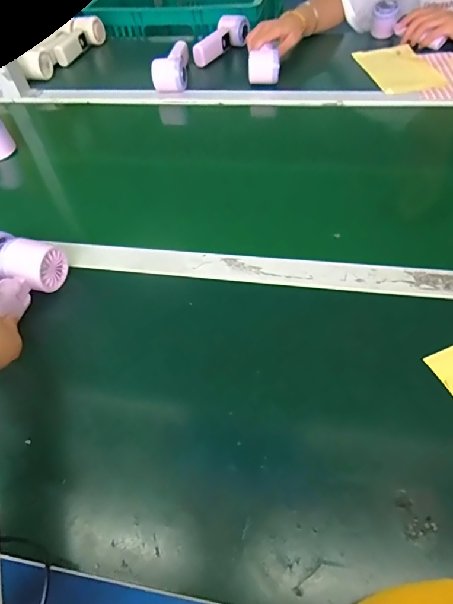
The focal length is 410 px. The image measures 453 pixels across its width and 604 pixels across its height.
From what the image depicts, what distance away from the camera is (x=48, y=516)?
1.246 ft

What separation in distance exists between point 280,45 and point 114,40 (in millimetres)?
476

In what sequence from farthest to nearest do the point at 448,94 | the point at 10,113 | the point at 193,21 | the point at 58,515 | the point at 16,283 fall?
the point at 193,21
the point at 10,113
the point at 448,94
the point at 16,283
the point at 58,515

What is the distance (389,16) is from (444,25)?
0.114 m

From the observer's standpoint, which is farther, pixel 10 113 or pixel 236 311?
pixel 10 113

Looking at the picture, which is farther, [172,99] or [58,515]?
[172,99]

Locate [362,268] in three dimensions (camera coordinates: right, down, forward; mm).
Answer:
(154, -38, 462)

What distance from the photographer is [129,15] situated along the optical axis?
3.378 feet

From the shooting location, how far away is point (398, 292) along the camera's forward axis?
1.450ft

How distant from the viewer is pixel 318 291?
0.461 metres

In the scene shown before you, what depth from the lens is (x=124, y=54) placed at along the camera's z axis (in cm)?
105.1

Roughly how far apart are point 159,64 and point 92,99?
161 mm

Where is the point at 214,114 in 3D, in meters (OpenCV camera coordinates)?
(-0.022, -0.364, 0.790)

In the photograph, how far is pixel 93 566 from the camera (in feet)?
1.295

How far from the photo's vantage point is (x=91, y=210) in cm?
100.5

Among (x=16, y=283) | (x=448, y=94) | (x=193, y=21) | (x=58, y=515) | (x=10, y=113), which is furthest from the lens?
(x=193, y=21)

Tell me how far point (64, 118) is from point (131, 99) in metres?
0.231

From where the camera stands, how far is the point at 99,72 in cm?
101.8

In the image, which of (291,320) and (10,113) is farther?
(10,113)

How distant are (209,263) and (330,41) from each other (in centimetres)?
81.4

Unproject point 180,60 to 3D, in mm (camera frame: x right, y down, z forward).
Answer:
(-88, -464, 783)

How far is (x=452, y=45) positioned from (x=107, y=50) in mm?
805

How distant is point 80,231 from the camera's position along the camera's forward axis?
3.455 ft
